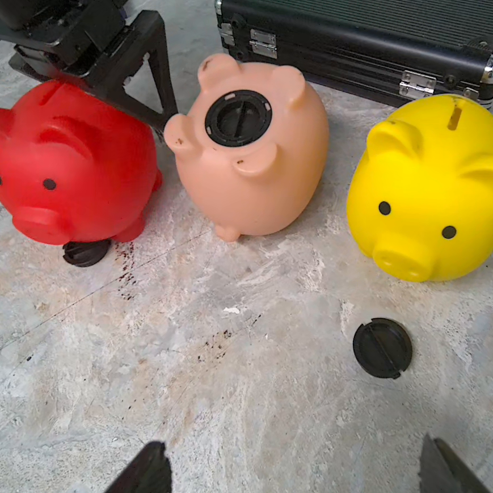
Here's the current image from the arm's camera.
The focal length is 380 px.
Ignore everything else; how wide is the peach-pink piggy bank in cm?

around 9.7 cm

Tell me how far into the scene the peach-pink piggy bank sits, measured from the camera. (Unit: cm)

around 23.8 cm

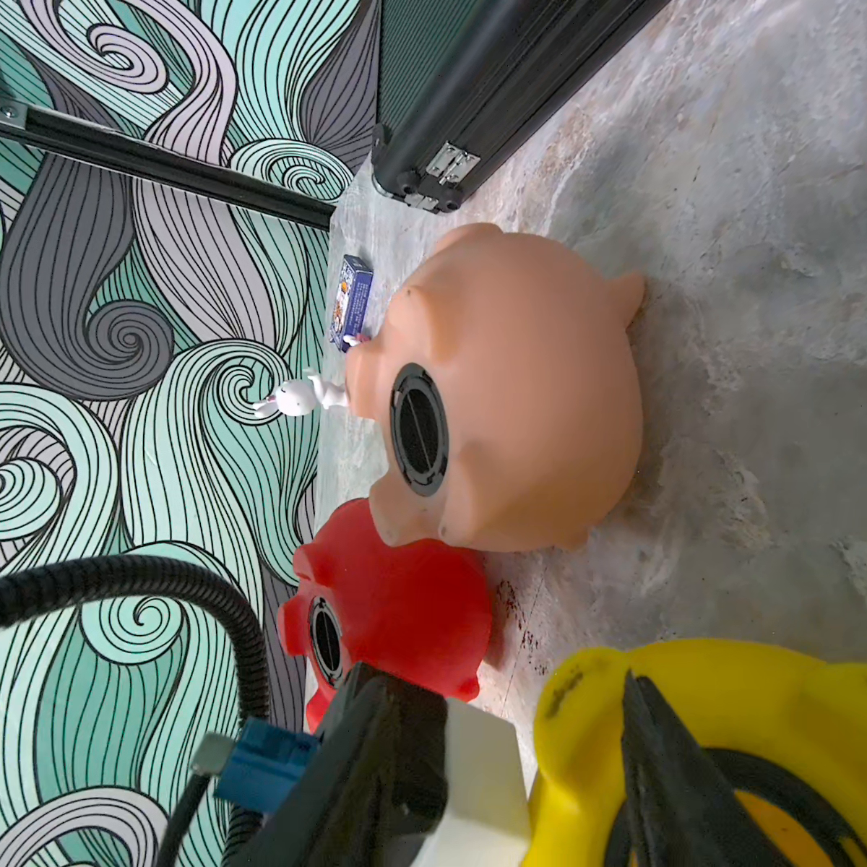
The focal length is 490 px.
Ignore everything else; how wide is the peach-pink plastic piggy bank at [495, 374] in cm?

around 11.0 cm

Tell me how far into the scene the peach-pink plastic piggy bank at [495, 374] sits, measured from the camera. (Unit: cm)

around 14.6 cm

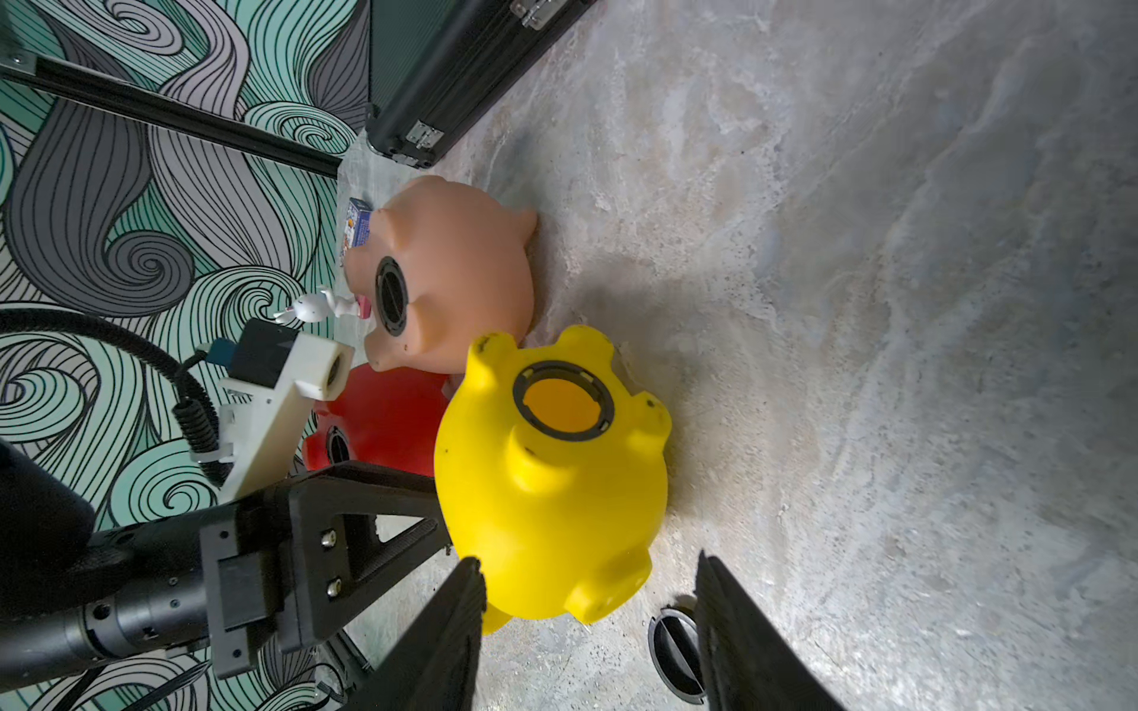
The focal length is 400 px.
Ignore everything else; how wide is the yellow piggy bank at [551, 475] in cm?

around 9.3 cm

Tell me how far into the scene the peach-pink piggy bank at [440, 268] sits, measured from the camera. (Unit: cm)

around 21.8 cm

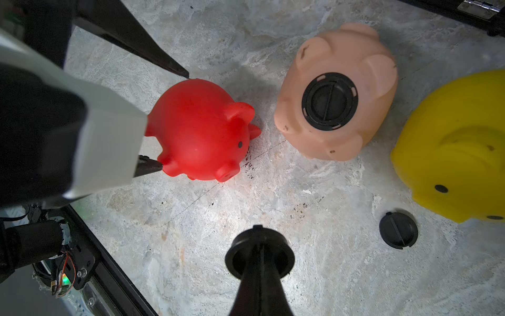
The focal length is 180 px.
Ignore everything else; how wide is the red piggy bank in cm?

around 10.7 cm

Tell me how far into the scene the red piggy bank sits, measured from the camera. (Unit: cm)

around 17.3 cm

